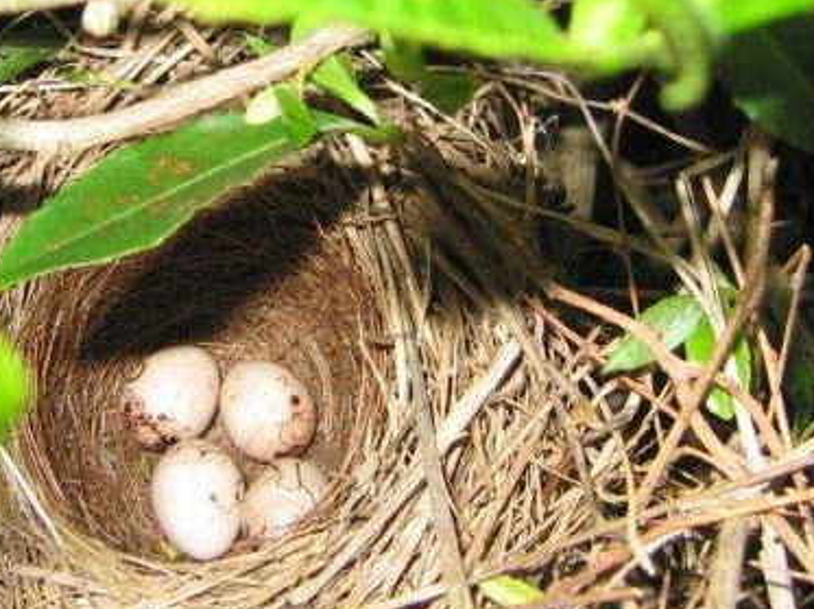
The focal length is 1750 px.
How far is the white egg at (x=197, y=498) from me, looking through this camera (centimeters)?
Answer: approx. 34.2 centimeters
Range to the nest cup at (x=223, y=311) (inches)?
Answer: approx. 14.5 inches
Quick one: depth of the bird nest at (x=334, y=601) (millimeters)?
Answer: approx. 274 millimeters
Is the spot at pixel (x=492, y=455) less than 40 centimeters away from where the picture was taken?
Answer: yes
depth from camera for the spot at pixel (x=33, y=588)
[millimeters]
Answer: approx. 279 millimeters
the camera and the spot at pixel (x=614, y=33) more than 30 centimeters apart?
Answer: no
